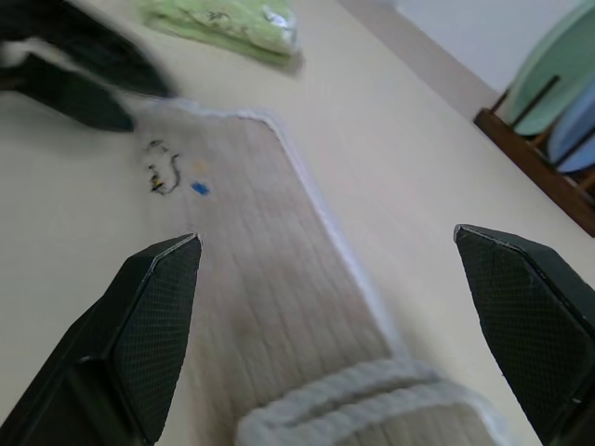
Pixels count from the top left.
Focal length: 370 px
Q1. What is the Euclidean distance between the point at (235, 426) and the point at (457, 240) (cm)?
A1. 10.9 cm.

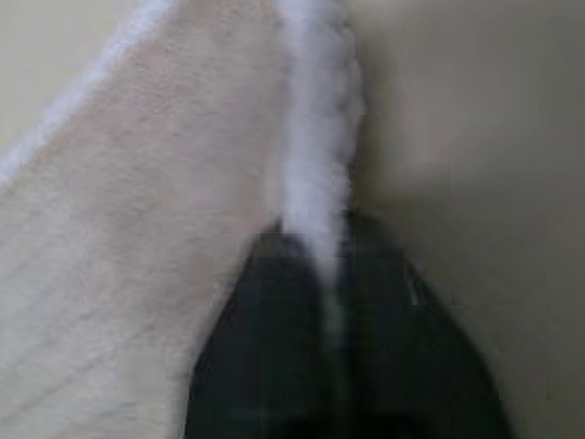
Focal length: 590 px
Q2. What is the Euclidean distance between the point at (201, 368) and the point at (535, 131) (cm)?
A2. 5.7 cm.

